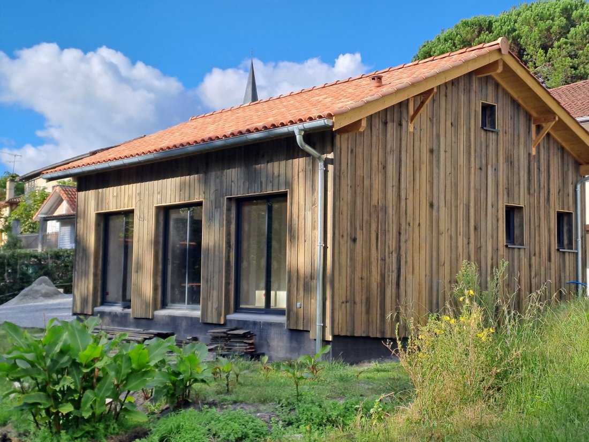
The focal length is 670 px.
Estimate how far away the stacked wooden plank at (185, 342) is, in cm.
1112.5
